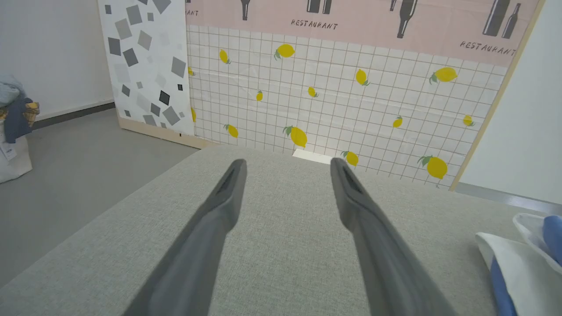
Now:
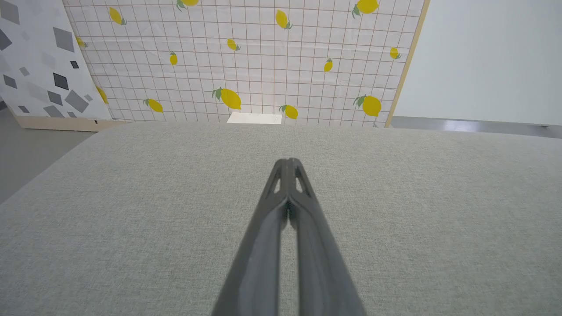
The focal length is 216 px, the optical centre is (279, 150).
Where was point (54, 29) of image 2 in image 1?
[173, 58]
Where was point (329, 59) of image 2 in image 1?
[399, 117]
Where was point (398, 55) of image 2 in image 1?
[472, 123]
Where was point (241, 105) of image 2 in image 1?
[306, 143]
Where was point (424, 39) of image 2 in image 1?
[500, 111]
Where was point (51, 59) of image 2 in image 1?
[163, 80]
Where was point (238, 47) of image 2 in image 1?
[316, 95]
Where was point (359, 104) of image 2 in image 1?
[423, 163]
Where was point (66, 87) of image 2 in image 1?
[166, 103]
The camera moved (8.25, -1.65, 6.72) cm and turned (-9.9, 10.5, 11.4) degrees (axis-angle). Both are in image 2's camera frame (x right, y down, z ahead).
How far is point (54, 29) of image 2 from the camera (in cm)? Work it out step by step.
Match in image 1: (173, 58)
Lens distortion: too large to triangulate
Depth ~ 77.4 cm
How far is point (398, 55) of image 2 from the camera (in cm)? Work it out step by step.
Match in image 1: (472, 123)
Lens distortion: too large to triangulate
Depth ~ 78.7 cm
